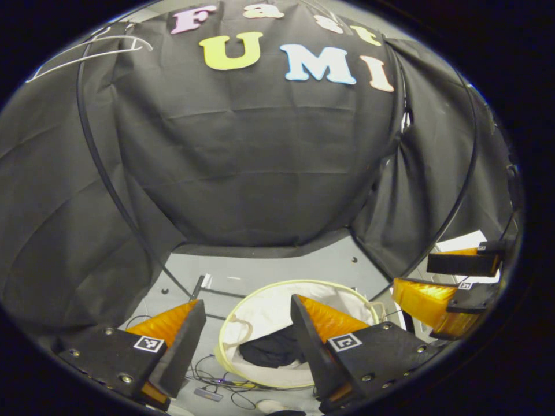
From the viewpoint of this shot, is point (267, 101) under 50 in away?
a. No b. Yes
b.
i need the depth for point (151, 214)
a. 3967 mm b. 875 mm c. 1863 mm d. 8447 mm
b.
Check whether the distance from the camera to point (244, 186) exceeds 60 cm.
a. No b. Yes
b.
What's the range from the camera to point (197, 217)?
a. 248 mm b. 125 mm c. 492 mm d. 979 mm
d.
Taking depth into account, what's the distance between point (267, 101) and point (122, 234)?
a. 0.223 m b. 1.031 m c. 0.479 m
b.
